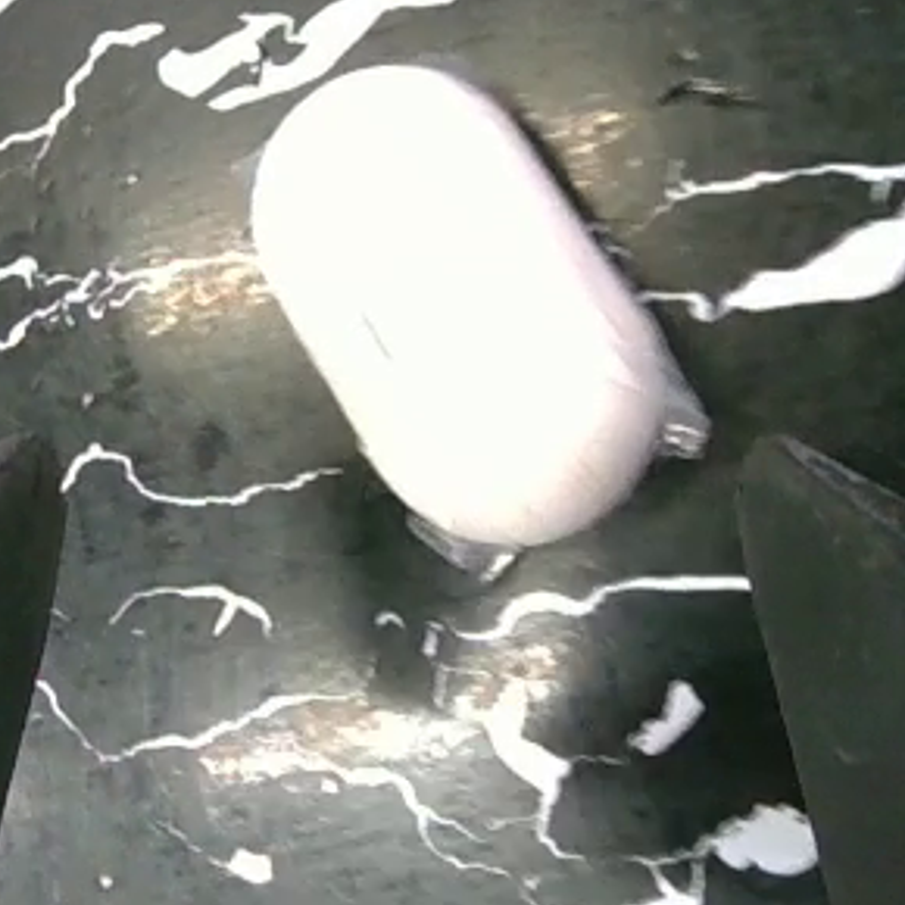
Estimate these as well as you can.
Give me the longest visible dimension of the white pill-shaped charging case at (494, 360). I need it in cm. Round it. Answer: About 7cm.
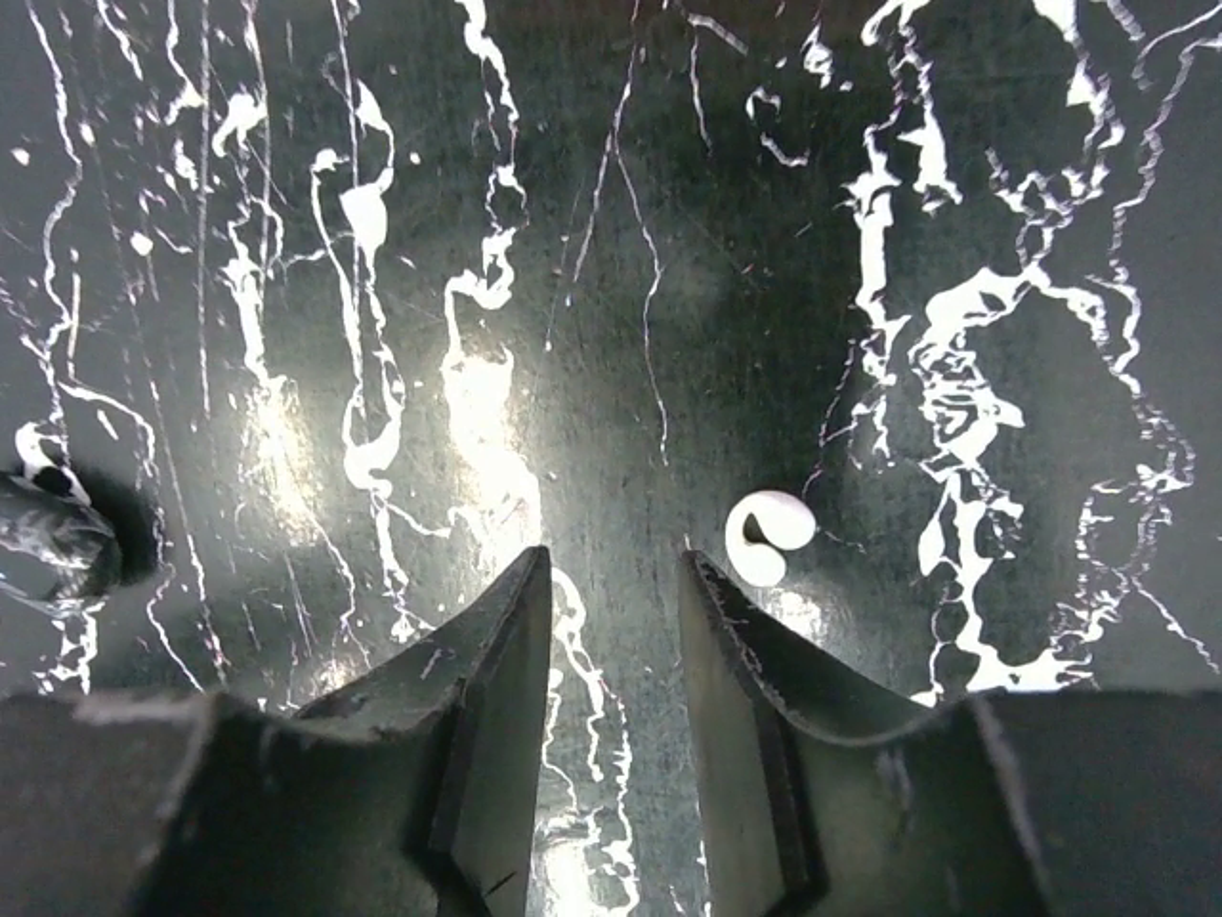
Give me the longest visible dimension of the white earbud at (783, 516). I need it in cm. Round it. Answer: About 3cm.
